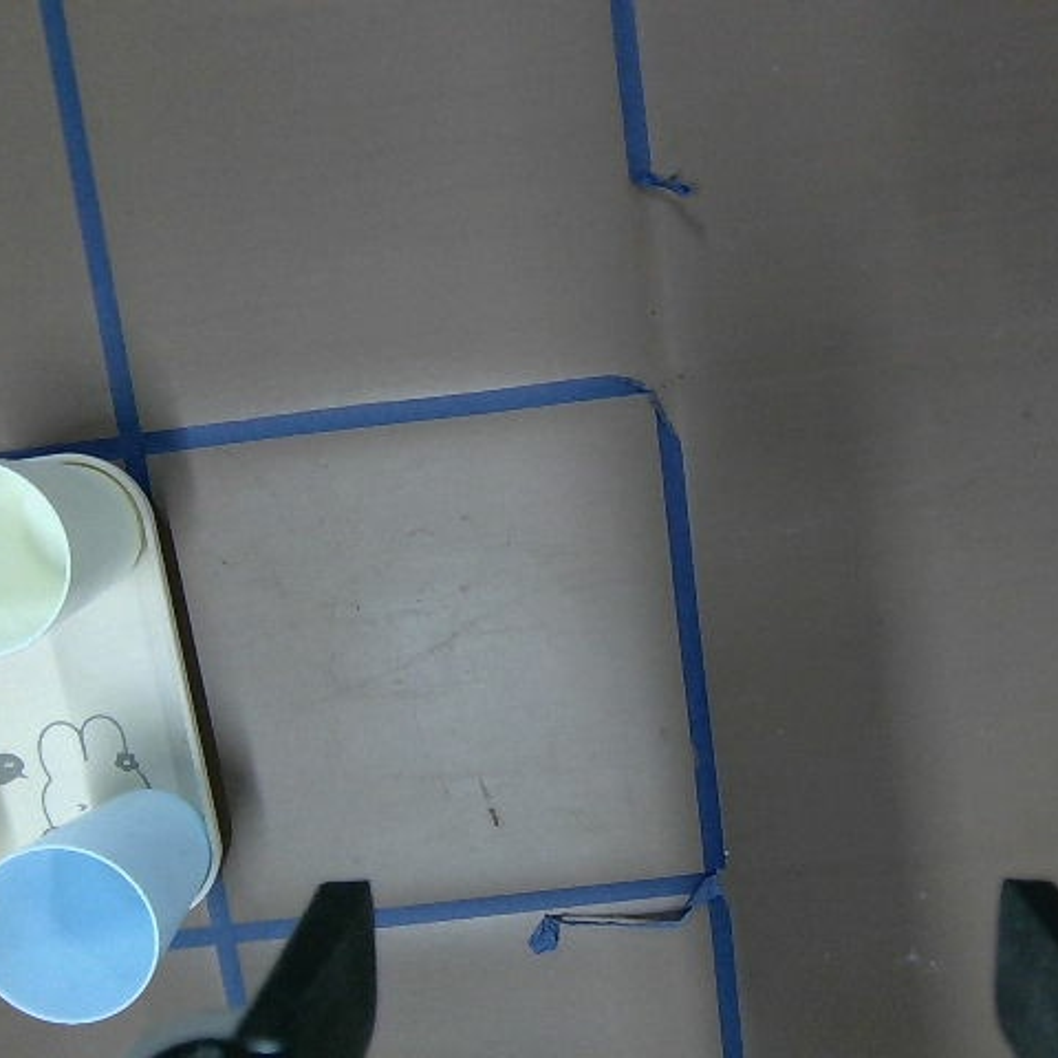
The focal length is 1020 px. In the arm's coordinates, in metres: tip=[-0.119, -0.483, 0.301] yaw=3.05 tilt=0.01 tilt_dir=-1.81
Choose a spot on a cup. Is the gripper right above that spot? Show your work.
Cup: pixel (73, 915)
Spot straight below the gripper: (648, 586)
Error right in the image ~ -0.260 m
Error up in the image ~ -0.138 m
Image right, in the arm's axes = (cos(yaw), sin(yaw)) = (cos(3.05), sin(3.05)) = (-0.996, 0.091)
Image up, in the arm's axes = (-sin(yaw), cos(yaw)) = (-0.091, -0.996)
Move = error right * image right + error up * image up = -0.260 * (-0.996, 0.091) + (-0.138) * (-0.091, -0.996) = (0.272, 0.114) m
New position = tip + move = (-0.119, -0.483) + (0.272, 0.114) = (0.153, -0.369) m
Distance to move = sqrt(0.272**2 + 0.114**2) = 0.295 m
Lined up (within 0.02 m)? 0.295 >= 0.02, so no
